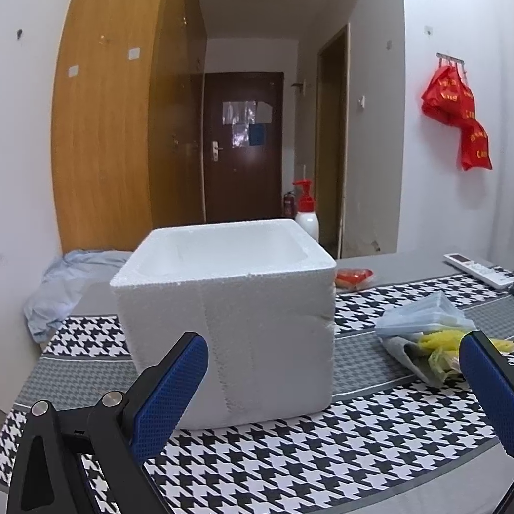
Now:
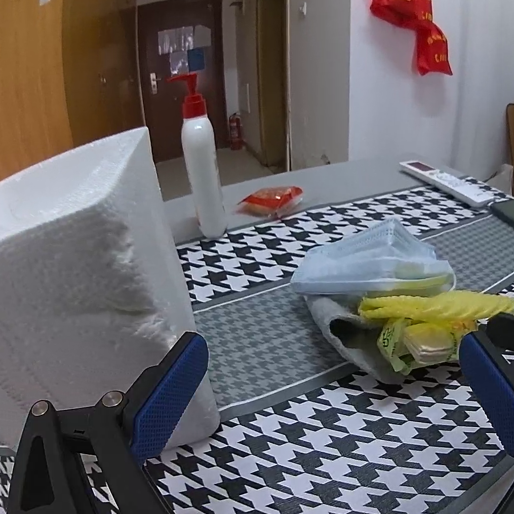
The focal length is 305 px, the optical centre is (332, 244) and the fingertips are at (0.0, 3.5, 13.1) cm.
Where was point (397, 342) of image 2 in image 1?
[440, 357]
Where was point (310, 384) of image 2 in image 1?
[385, 386]
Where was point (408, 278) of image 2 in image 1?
[447, 325]
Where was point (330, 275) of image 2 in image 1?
[401, 323]
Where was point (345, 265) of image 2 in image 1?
[411, 318]
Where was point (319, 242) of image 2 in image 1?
[386, 309]
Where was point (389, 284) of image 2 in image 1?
[437, 326]
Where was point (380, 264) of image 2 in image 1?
[432, 315]
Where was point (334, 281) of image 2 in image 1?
[404, 326]
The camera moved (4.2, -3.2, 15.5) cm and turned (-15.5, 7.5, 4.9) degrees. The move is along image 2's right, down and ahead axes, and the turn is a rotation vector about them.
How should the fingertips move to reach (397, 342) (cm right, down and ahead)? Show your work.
In image 1: (440, 357)
Lens distortion: too large to triangulate
Estimated depth ≈ 16.8 cm
Right of the camera ≈ 3.8 cm
Down from the camera ≈ 5.7 cm
Offset = (right, down, depth) − fingertips = (3.8, 5.7, 16.8) − (0.0, 3.5, 13.1) = (3.8, 2.2, 3.7) cm
Would closing now pinch that exact spot? no
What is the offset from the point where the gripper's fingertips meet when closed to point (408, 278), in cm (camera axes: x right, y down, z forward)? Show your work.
In image 1: (447, 325)
Lens distortion: too large to triangulate
Estimated depth ≈ 20.1 cm
Right of the camera = (x − centre x) × depth / focal length = (408 − 332) × 20.1 / 305 = 5.0 cm
Down from the camera = (y − centre y) × depth / focal length = (278 − 244) × 20.1 / 305 = 2.2 cm
Offset = (right, down, depth) − fingertips = (5.0, 2.2, 20.1) − (0.0, 3.5, 13.1) = (5.0, -1.3, 7.0) cm
Would closing now pinch that exact spot? no
